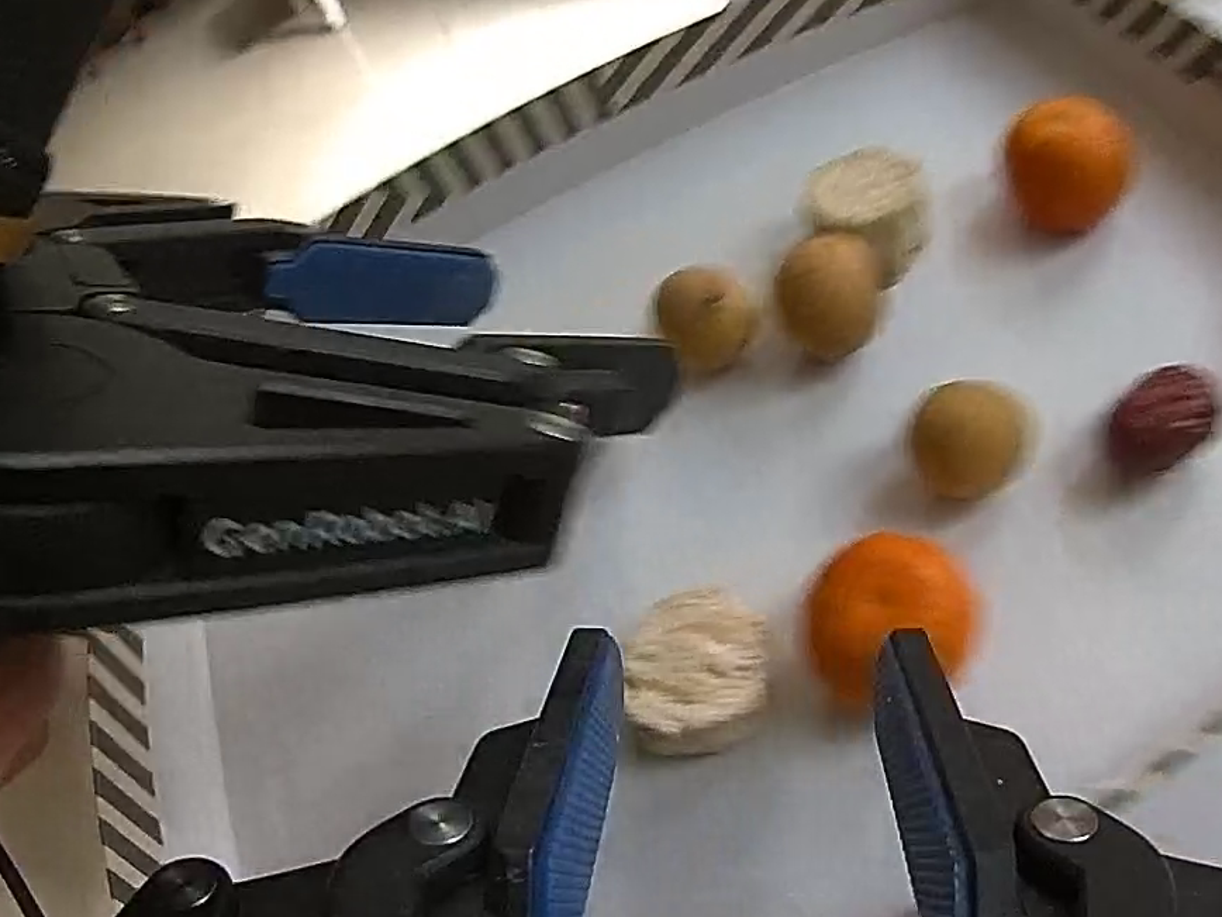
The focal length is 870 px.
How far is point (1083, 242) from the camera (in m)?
0.200
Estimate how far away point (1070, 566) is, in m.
0.159
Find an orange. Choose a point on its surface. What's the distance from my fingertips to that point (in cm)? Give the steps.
Where the fingertips would meet: at (740, 675), depth ≈ 12.9 cm
Orange: at (886, 583), depth ≈ 14.2 cm
Ahead = object depth - fingertip depth = 14.2 - 12.9 = 1.3 cm
Right of the fingertips ≈ 2.4 cm
Down from the fingertips ≈ -1.2 cm
Straight-line distance = √(ahead² + right² + down²) = √(1.3² + 2.4² + (-1.2)²) = 3.0 cm
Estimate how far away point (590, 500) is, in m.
0.195
